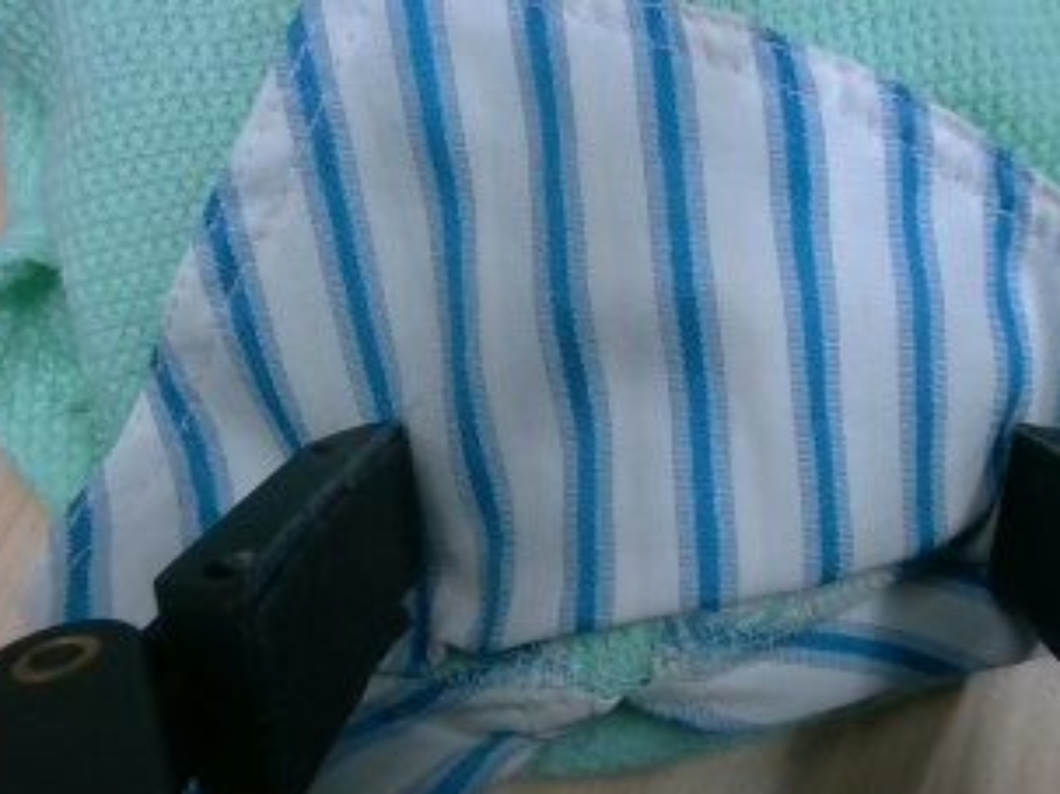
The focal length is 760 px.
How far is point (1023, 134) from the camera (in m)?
0.092
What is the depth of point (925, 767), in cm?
10.3
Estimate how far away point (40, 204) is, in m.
0.093
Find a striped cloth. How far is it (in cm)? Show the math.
Position in the image: (603, 239)
Edge pixels: (183, 259), (1024, 657)
Apparent size = sqrt((1024 - 183)^2 + (657 - 259)^2) = 930 px
Real size: about 10.9 cm
Depth = focal length * real size / apparent size = 760 * 10.9 / 930 = 8.9 cm
